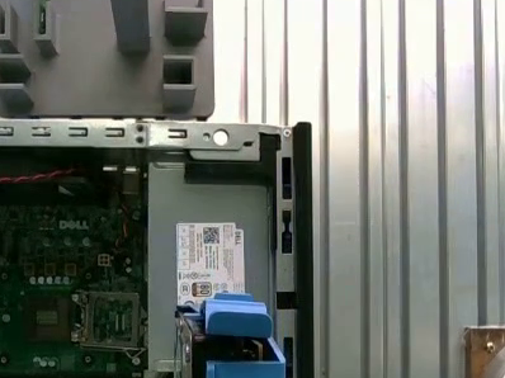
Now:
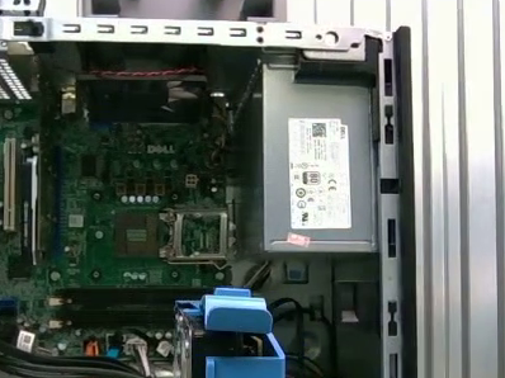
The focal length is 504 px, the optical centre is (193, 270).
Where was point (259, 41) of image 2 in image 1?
[139, 141]
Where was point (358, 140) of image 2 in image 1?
[255, 245]
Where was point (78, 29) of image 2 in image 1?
out of view
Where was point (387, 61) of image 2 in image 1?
[286, 160]
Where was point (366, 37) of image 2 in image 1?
[260, 134]
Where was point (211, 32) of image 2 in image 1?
[84, 132]
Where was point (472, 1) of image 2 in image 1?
[415, 58]
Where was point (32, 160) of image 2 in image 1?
out of view
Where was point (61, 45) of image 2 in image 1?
out of view
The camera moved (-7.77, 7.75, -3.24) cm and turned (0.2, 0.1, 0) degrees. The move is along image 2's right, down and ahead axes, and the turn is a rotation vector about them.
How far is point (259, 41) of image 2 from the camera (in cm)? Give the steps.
Same point in image 1: (139, 141)
Lens distortion: small
With the camera's turn undone = (139, 141) rotated by (-0.2, -0.1, 0) degrees = (138, 143)
Parallax in x = 138 - 259 = -121 px
Pixels from centre = 138 - 193 = -55 px
Depth = (focal length × move right - pixels from centre × move ahead) / parallax = (504 × (-7.77) - (-55) × (-3.24)) / (-121) = (-3916.08 - 178.2) / (-121) = -4094.28 / (-121) = 33.8 cm
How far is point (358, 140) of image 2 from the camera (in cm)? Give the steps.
Same point in image 1: (255, 245)
Lens distortion: small
With the camera's turn undone = (255, 245) rotated by (-0.2, -0.1, 0) degrees = (254, 247)
Parallax in y = 247 - 140 = 107 px
Pixels from centre = 247 - 270 = -23 px
Depth = (focal length × move down - pixels from centre × move ahead) / parallax = (504 × 7.75 - (-23) × (-3.24)) / 107 = (3906 - 74.52) / 107 = 3831.48 / 107 = 35.8 cm
